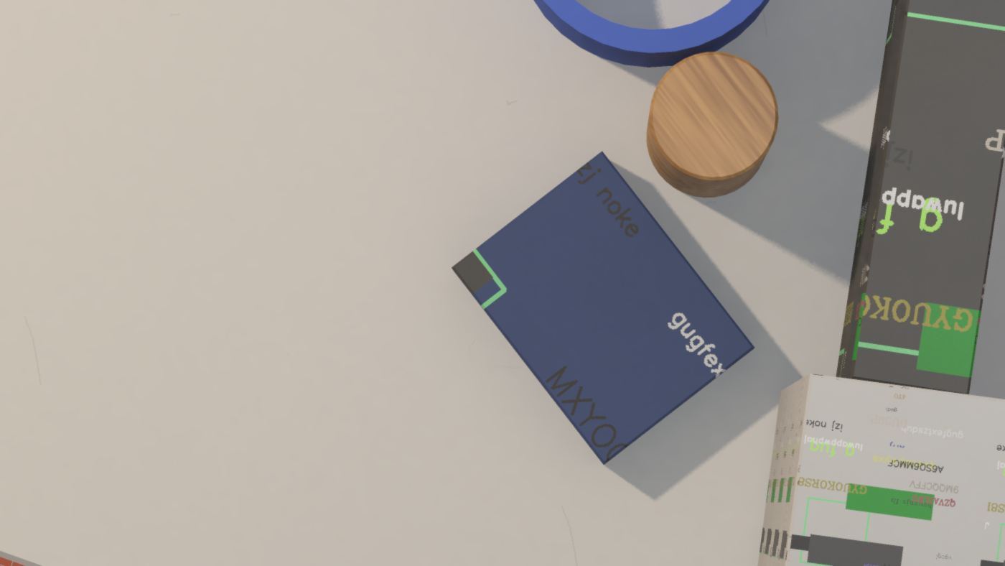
Q1. Depth estimate for the cylinder seen at (711, 124), please. [m]
A1. around 1.40m

Q2. Where along the depth axis is the box seen at (603, 307), counting from the camera (m)?
A2. around 1.46m

Q3. Looking at this photo, what's the depth of pixel (199, 204) (m)?
A3. around 1.49m

Q4. Give me the depth of pixel (853, 306). [m]
A4. around 1.43m

